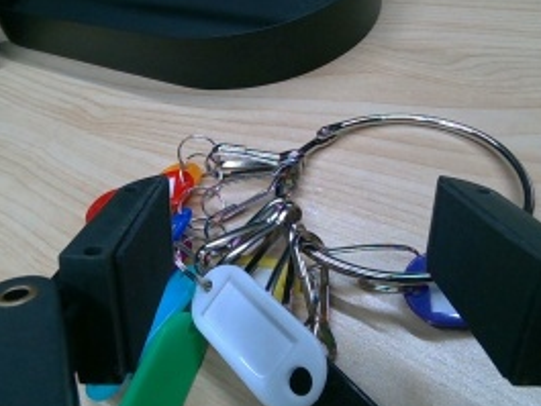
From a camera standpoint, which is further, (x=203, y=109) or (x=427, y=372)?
(x=203, y=109)

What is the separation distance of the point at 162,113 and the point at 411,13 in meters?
0.146

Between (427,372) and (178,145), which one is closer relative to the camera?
(427,372)

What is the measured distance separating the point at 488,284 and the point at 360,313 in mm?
62

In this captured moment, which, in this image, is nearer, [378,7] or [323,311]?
[323,311]

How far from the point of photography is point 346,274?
133 mm

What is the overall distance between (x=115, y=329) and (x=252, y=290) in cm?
5.9

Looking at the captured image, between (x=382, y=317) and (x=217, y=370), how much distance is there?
0.052 m

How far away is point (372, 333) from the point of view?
13.3 centimetres

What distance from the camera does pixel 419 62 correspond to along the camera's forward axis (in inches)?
8.38

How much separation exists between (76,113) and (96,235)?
7.35 inches

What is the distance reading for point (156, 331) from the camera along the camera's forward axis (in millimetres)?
124

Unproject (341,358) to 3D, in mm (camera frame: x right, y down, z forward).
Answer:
(21, 45, 131)

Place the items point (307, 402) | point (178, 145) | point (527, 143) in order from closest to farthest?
point (307, 402)
point (527, 143)
point (178, 145)

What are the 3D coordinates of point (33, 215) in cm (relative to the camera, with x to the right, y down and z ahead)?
(-10.3, 0.5, 19.0)

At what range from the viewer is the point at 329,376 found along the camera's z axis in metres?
0.116

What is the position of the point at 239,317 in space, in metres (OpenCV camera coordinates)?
(-0.008, 0.031, 0.123)

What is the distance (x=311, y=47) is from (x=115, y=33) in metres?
0.103

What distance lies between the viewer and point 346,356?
5.14 inches

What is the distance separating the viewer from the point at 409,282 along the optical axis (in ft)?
0.421

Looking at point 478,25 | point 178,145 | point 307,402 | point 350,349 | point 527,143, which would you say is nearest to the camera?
point 307,402

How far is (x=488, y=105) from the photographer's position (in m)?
0.186

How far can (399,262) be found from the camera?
14.5 centimetres
